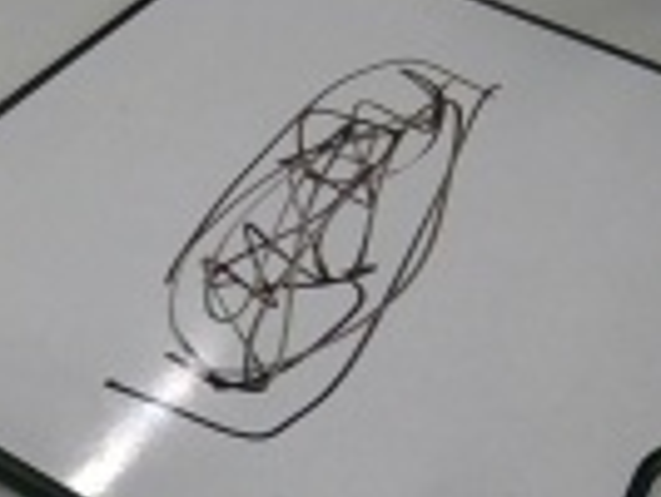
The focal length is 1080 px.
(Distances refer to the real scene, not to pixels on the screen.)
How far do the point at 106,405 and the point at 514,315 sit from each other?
89mm

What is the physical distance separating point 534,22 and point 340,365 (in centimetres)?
14.9

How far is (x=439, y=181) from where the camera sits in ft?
0.857

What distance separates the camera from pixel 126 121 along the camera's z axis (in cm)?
25.9

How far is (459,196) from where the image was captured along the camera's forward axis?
25.9 centimetres

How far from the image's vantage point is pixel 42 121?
253 millimetres

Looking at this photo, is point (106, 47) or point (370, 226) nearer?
point (370, 226)

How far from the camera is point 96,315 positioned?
211 mm

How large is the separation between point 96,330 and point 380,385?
0.056 m

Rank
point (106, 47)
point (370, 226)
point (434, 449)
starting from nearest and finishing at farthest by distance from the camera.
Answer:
point (434, 449), point (370, 226), point (106, 47)

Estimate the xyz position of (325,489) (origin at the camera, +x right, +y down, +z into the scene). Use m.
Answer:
(-0.001, 0.043, 0.190)

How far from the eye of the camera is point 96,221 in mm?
231

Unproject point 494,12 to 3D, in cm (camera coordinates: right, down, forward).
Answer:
(4.5, -6.5, 32.3)

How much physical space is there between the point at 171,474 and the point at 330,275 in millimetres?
62

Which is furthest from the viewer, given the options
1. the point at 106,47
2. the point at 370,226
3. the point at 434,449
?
the point at 106,47

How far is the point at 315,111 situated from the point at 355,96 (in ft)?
0.043

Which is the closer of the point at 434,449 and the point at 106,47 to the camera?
the point at 434,449

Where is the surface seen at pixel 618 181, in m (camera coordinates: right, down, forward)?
(0.068, -0.015, 0.274)

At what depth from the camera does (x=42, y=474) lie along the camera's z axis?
0.179m

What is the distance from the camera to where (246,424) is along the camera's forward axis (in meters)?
0.198

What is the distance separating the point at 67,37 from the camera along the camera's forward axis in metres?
0.285

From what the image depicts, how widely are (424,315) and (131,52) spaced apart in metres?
0.109
